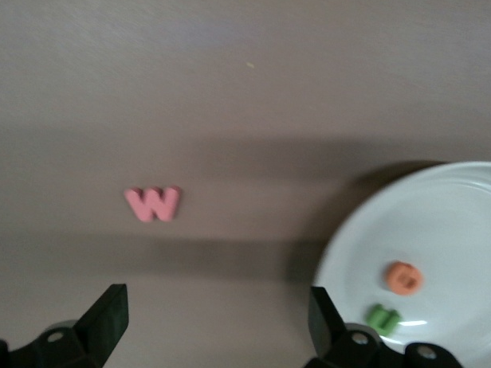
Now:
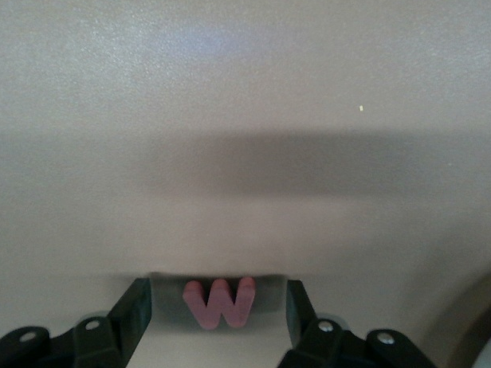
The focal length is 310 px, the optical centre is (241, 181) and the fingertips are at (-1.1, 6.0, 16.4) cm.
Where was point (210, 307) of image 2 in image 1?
[145, 204]
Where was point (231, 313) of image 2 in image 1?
[160, 208]
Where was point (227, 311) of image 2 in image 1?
[158, 208]
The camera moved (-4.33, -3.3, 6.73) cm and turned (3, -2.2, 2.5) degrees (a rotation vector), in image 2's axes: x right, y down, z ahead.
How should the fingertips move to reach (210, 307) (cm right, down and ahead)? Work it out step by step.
In image 1: (145, 204)
Lens distortion: small
Without the rotation = (145, 204) rotated by (-3, 2.2, -2.5) degrees = (159, 224)
Disparity in y = 224 − 307 = -83 px
Pixels from centre = 224 − 181 = 43 px
Depth = (focal length × move down − pixels from centre × move ahead) ÷ disparity = (310 × (-3.3) − 43 × 6.73) ÷ (-83) = (-1023 − 289.39) ÷ (-83) = -1312.39 ÷ (-83) = 15.8 cm
Right of the camera = (x − centre x) × depth ÷ focal length = (210 − 241) × 15.8 ÷ 310 = -1.6 cm
Down from the camera = (y − centre y) × depth ÷ focal length = (307 − 181) × 15.8 ÷ 310 = 6.4 cm
From the fingertips = (right, down, depth) − fingertips = (-1.6, 6.4, 15.8) − (-1.1, 6.0, 16.4) = (-0.5, 0.4, -0.6) cm
Is that point where the fingertips would close? yes
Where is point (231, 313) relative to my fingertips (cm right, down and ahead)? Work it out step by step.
In image 1: (160, 208)
Lens distortion: small
Without the rotation = (160, 208) rotated by (-3, 2.2, -2.5) degrees = (174, 227)
Disparity in y = 227 − 313 = -86 px
Pixels from centre = 227 − 181 = 46 px
Depth = (focal length × move down − pixels from centre × move ahead) ÷ disparity = (310 × (-3.3) − 46 × 6.73) ÷ (-86) = (-1023 − 309.58) ÷ (-86) = -1332.58 ÷ (-86) = 15.5 cm
Right of the camera = (x − centre x) × depth ÷ focal length = (231 − 241) × 15.5 ÷ 310 = -0.5 cm
Down from the camera = (y − centre y) × depth ÷ focal length = (313 − 181) × 15.5 ÷ 310 = 6.6 cm
From the fingertips = (right, down, depth) − fingertips = (-0.5, 6.6, 15.5) − (-1.1, 6.0, 16.4) = (0.6, 0.6, -0.9) cm
Is that point where the fingertips would close? yes
